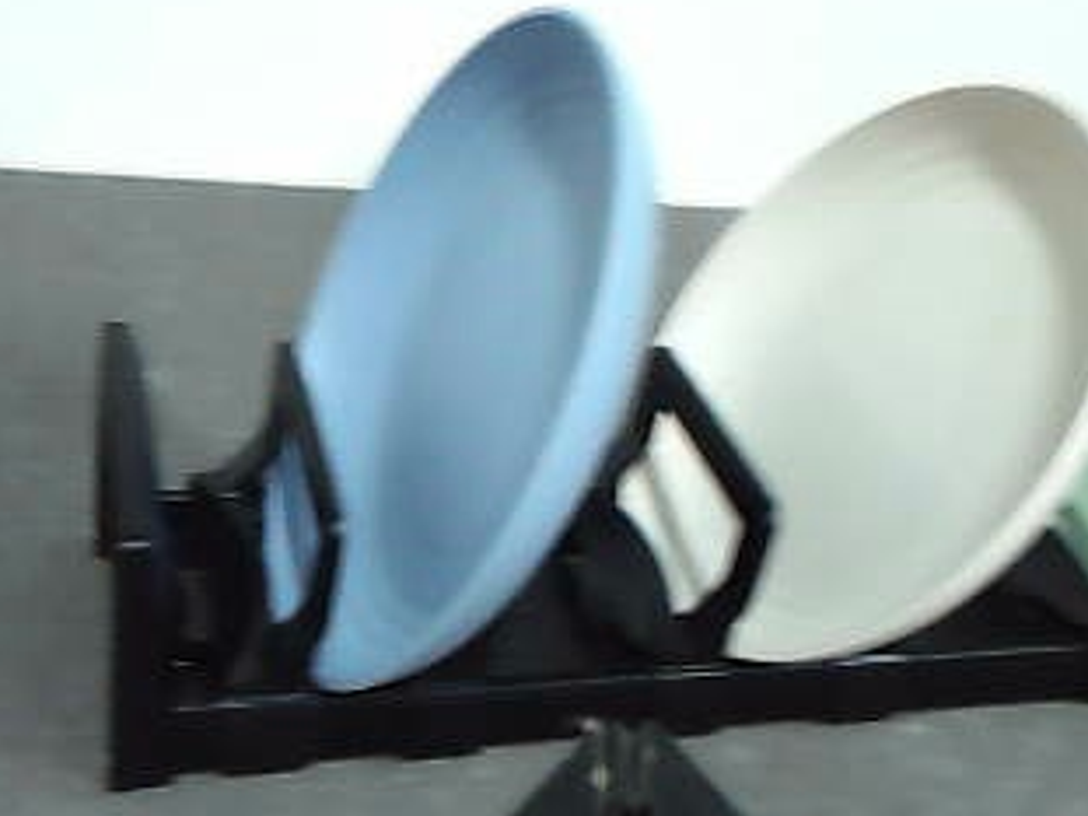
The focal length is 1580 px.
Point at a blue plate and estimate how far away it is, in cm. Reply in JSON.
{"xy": [484, 334], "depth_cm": 47.5}
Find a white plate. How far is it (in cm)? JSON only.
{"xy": [932, 415], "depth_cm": 50.4}
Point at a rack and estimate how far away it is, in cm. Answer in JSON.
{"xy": [183, 670], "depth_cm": 44.0}
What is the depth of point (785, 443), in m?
0.543
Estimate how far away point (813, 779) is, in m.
0.479
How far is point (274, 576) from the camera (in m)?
0.476
